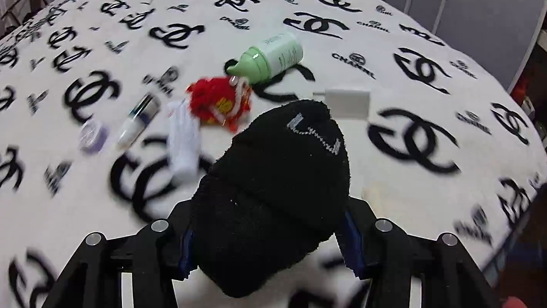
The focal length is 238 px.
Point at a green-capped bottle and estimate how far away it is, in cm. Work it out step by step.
Location: (271, 56)
Opposite edges: (255, 44), (274, 76)
Apparent span = √((274 - 255)² + (76 - 44)²) = 37 px
Real span ≈ 4.6 cm
Distance = focal length · real span / apparent span = 238 · 4.6 / 37 = 29.6 cm
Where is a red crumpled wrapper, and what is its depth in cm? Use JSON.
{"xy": [219, 102], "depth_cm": 22.5}
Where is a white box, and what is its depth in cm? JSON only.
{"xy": [349, 102], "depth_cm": 25.4}
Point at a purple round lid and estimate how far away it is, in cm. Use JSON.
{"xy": [92, 137], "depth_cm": 20.0}
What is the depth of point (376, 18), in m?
0.467
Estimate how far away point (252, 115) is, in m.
0.251
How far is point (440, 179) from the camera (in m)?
0.190
